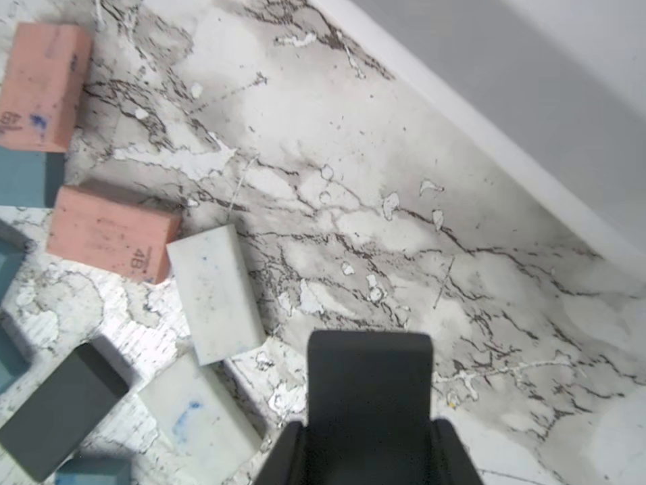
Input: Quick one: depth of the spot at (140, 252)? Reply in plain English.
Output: The camera depth at the spot at (140, 252) is 17.8cm.
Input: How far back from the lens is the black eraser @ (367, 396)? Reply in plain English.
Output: The distance from the camera to the black eraser @ (367, 396) is 9.1cm.
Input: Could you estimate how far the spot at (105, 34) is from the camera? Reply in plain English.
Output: In camera coordinates, the spot at (105, 34) has a depth of 18.3cm.
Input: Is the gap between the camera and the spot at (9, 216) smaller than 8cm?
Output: No.
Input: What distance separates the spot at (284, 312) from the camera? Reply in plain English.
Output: From the lens, the spot at (284, 312) is about 18.3cm away.
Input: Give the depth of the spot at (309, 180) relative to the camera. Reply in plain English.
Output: The distance between the camera and the spot at (309, 180) comes out to 17.6cm.
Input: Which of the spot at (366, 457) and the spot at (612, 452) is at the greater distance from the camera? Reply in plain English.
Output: Of the spot at (366, 457) and the spot at (612, 452), the more distant from the viewpoint is the spot at (612, 452).
